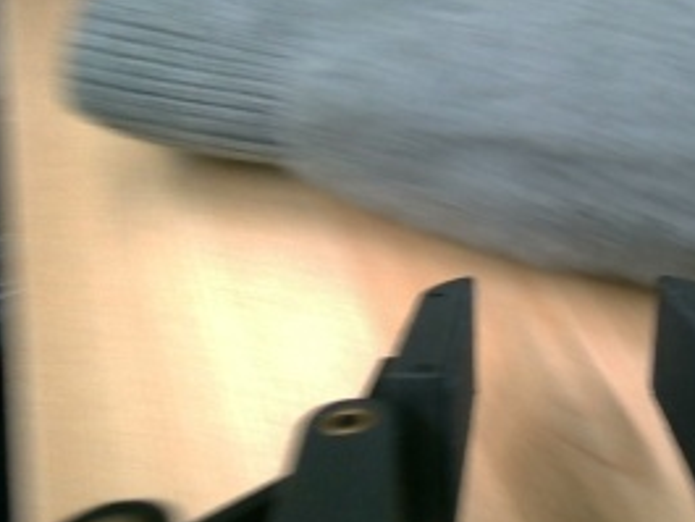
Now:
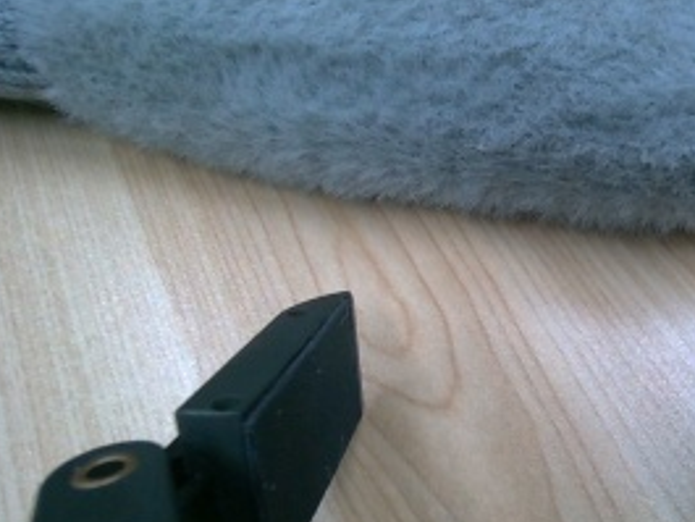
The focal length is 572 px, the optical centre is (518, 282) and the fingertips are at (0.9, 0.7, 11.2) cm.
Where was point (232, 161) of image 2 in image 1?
[438, 229]
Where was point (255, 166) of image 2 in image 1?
[459, 235]
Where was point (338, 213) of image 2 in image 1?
[526, 278]
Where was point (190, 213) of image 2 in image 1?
[391, 267]
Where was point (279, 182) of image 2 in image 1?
[477, 249]
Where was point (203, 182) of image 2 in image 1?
[405, 242]
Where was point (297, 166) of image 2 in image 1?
[498, 238]
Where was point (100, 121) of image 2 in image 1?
[331, 190]
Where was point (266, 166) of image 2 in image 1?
[469, 236]
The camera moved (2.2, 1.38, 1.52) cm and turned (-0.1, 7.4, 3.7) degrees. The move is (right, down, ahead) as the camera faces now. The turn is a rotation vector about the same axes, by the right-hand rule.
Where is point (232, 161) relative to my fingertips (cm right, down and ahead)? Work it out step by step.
In image 1: (438, 229)
Lens distortion: small
Without the rotation = (438, 229) rotated by (0.1, -7.4, -3.7) degrees = (357, 234)
Parallax in x = 357 - 232 = 125 px
Pixels from centre = 357 - 518 = -161 px
Depth = (focal length · move right - pixels from centre · move ahead) / parallax = (572 · 2.2 - (-161) · 1.52) / 125 = (1258.4 - (-244.72)) / 125 = 1503.12 / 125 = 12.0 cm
Right of the camera = (x - centre x) · depth / focal length = (232 - 518) · 12.0 / 572 = -6.0 cm
Down from the camera = (y - centre y) · depth / focal length = (161 - 282) · 12.0 / 572 = -2.5 cm
From the fingertips = (right, down, depth) - fingertips = (-6.0, -2.5, 12.0) - (0.9, 0.7, 11.2) = (-6.9, -3.2, 0.8) cm
Between the fingers? no
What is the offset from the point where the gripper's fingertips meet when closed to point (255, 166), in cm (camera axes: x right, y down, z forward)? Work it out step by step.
In image 1: (459, 235)
Lens distortion: small
Without the rotation = (459, 235) rotated by (0.1, -7.4, -3.7) degrees = (380, 239)
Parallax in x = 380 - 255 = 125 px
Pixels from centre = 380 - 518 = -138 px
Depth = (focal length · move right - pixels from centre · move ahead) / parallax = (572 · 2.2 - (-138) · 1.52) / 125 = (1258.4 - (-209.76)) / 125 = 1468.16 / 125 = 11.7 cm
Right of the camera = (x - centre x) · depth / focal length = (255 - 518) · 11.7 / 572 = -5.4 cm
Down from the camera = (y - centre y) · depth / focal length = (166 - 282) · 11.7 / 572 = -2.4 cm
From the fingertips = (right, down, depth) - fingertips = (-5.4, -2.4, 11.7) - (0.9, 0.7, 11.2) = (-6.3, -3.1, 0.5) cm
Between the fingers? no
